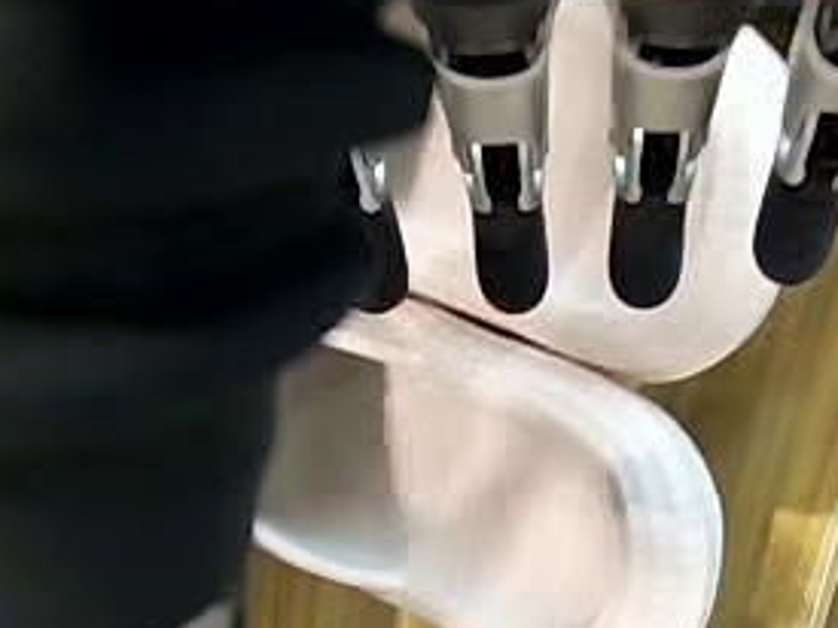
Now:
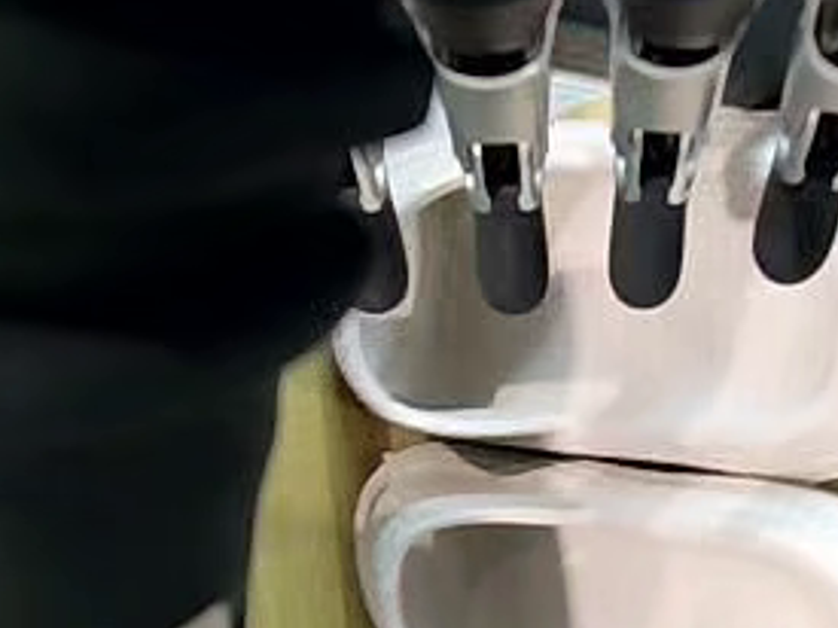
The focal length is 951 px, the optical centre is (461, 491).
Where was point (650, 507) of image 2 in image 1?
[475, 366]
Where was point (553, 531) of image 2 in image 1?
[382, 368]
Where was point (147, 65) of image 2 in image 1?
on the gripper
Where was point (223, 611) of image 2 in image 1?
on the gripper
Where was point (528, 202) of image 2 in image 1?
on the gripper
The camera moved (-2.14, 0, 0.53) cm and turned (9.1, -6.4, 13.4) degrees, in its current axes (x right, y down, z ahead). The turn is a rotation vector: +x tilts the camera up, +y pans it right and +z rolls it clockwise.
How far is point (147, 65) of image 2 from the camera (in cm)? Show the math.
Same point in image 1: it moves with the camera, so can't triangulate
Depth by eye ≈ 4.5 cm
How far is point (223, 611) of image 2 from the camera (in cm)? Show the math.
Same point in image 1: it moves with the camera, so can't triangulate
Depth by eye ≈ 6.2 cm
